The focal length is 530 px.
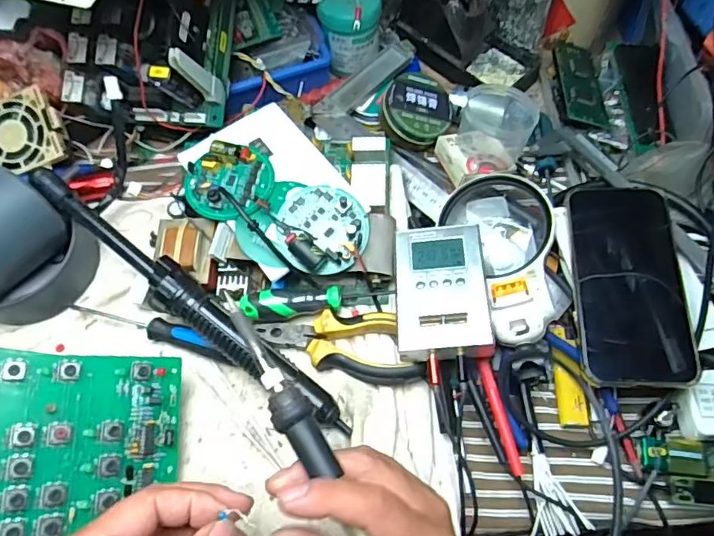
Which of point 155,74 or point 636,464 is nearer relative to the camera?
point 636,464

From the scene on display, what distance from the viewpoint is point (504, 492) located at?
38.2cm

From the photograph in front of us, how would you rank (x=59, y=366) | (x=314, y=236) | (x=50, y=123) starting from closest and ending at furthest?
1. (x=59, y=366)
2. (x=314, y=236)
3. (x=50, y=123)

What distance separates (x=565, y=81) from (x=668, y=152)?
0.128 metres

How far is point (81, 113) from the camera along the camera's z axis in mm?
520

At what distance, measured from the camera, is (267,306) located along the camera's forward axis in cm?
42.2

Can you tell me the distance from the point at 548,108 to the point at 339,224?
0.267 metres

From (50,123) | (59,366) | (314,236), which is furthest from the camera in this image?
(50,123)

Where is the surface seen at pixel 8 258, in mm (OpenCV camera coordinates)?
(-257, -7, 416)

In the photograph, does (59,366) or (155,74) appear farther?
(155,74)

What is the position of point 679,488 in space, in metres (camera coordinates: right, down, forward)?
(0.230, 0.157, 0.362)

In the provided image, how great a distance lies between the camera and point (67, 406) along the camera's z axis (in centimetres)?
35.9

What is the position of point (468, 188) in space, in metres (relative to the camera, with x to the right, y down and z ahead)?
(0.098, -0.069, 0.457)

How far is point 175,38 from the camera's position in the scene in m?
0.447

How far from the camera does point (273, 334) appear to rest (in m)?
0.423

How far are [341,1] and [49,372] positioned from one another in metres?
0.393

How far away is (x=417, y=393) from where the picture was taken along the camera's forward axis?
40.5 cm

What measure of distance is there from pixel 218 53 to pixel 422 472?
1.267ft

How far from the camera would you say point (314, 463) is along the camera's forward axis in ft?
0.906

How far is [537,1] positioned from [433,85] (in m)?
0.127

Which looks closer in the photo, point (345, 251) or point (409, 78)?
point (345, 251)

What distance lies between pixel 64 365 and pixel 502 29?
0.499 m

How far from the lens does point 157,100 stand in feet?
1.588
